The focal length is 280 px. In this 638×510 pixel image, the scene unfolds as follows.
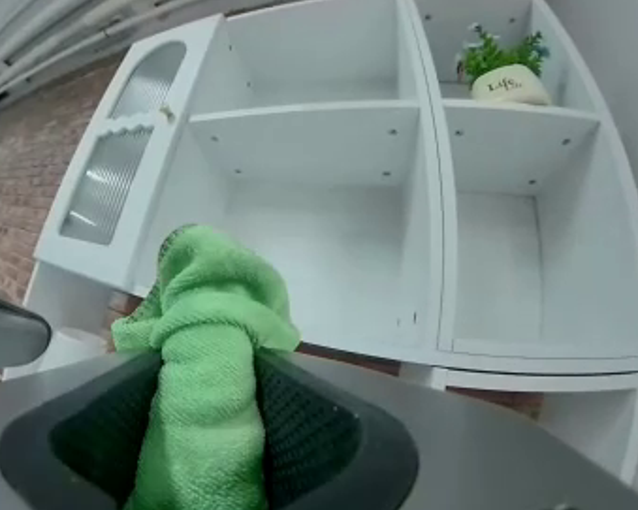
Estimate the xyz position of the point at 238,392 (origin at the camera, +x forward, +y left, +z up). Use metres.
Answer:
(0.088, 0.024, -0.046)

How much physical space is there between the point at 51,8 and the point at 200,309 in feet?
6.173

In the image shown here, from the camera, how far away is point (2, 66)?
941mm

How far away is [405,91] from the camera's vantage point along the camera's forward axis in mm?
521

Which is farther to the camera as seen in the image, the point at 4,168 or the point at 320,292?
the point at 4,168

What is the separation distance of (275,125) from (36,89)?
2327mm

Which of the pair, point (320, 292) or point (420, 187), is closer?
point (420, 187)

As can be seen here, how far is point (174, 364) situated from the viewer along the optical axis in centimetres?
8.6

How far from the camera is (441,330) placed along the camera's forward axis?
0.306 metres

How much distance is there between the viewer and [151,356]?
0.084m

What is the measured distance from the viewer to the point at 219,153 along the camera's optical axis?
530mm

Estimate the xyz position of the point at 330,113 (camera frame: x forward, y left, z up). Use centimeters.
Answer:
(40.8, -2.6, 20.8)

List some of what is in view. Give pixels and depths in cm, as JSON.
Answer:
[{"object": "green cloth", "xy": [209, 369], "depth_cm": 8.6}]

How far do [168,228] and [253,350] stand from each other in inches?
16.03

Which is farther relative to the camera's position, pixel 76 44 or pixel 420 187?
pixel 76 44

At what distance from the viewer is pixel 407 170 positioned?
1.701 ft

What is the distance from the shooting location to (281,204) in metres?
0.629

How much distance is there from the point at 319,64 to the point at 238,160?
1.100 feet
